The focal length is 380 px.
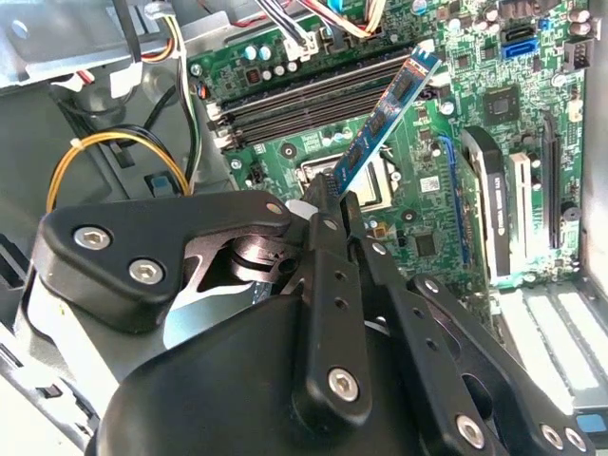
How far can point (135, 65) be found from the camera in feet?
0.653

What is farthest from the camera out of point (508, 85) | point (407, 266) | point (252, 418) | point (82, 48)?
point (407, 266)

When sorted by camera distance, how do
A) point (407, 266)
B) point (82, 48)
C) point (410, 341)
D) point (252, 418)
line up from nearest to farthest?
1. point (252, 418)
2. point (410, 341)
3. point (82, 48)
4. point (407, 266)

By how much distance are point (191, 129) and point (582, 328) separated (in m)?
0.318

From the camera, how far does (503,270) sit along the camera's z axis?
0.745ft

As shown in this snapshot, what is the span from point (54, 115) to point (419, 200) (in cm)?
28.0

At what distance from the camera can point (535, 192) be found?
26.4 cm

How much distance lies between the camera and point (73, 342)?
0.239 ft

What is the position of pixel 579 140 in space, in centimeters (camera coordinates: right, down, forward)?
(18.4, -5.6, 24.6)

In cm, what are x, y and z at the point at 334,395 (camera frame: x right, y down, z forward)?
(0.5, 2.9, 6.3)

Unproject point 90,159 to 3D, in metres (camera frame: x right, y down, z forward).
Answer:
(-0.173, -0.054, 0.304)

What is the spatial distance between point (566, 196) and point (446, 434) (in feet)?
0.878

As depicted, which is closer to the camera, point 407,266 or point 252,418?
point 252,418

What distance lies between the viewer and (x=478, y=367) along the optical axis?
10.0cm

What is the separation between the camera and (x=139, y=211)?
8.8 centimetres

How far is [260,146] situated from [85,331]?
0.748 ft

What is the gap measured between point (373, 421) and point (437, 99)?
22.8 centimetres

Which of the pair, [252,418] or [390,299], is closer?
[252,418]

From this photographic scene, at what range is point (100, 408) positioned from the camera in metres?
0.068

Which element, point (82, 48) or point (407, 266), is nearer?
point (82, 48)

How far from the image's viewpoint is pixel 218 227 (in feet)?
0.320

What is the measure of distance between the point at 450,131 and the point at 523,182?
6.0cm

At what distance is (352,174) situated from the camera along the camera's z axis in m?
0.162
